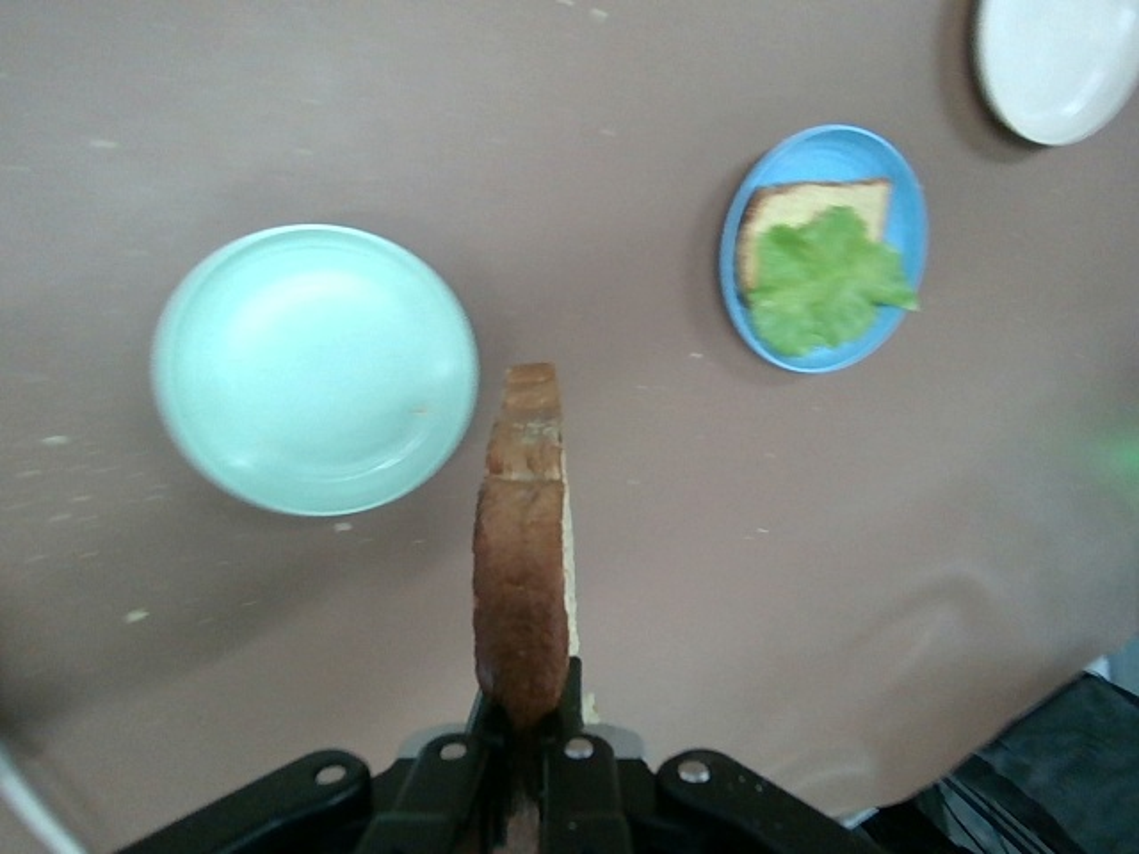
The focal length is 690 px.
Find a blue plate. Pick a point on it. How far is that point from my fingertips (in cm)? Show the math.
Where the fingertips would meet: pixel (531, 695), depth ≈ 16.4 cm
Blue plate: pixel (314, 360), depth ≈ 47.2 cm
Forward = object depth - fingertip depth = 47.2 - 16.4 = 30.8 cm
Right of the fingertips ≈ -16.9 cm
Down from the fingertips ≈ -11.3 cm
Distance = √(forward² + right² + down²) = √(30.8² + (-16.9)² + (-11.3)²) = 36.9 cm
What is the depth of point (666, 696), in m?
0.671
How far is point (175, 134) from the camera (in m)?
0.414
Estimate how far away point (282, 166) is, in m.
0.438
